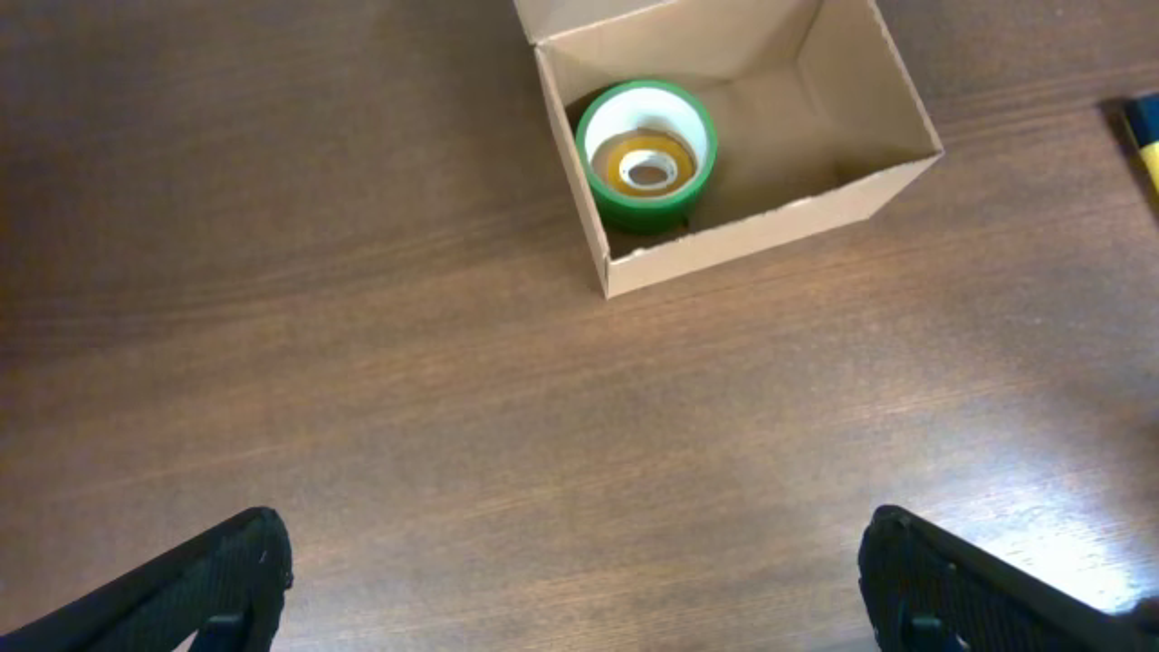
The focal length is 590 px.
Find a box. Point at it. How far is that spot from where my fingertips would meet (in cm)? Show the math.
Where the fingertips would meet: at (575, 535), depth ≈ 9.5 cm
Box: at (790, 66), depth ≈ 43.7 cm
Forward = object depth - fingertip depth = 43.7 - 9.5 = 34.2 cm
Right of the fingertips ≈ 15.7 cm
Down from the fingertips ≈ -22.9 cm
Total distance = √(forward² + right² + down²) = √(34.2² + 15.7² + (-22.9)²) = 44.1 cm
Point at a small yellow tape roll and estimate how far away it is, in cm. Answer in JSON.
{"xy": [661, 143], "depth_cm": 41.1}
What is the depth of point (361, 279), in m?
0.427
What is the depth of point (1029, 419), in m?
0.379
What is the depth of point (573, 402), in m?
0.401
